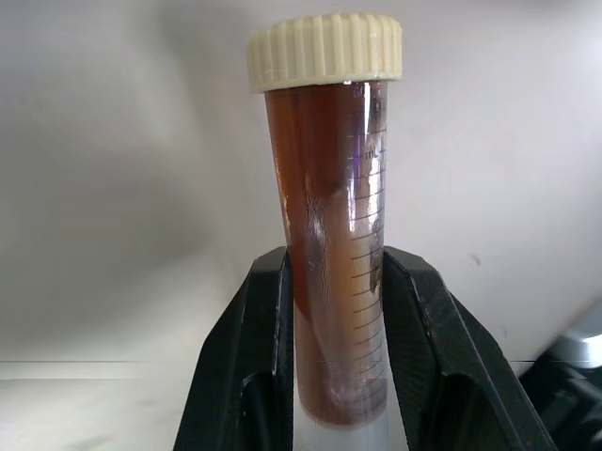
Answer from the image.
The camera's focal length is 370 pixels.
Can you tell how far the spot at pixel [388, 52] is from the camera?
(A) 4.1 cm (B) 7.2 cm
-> B
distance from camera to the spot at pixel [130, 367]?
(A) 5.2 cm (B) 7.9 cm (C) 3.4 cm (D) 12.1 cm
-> D
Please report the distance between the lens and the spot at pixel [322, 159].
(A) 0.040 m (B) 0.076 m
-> B
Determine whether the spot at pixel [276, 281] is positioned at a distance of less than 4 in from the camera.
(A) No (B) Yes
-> B
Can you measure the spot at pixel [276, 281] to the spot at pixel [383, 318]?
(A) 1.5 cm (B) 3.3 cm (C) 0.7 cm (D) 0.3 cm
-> B
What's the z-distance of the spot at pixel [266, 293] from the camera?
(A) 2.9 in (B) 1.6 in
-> A
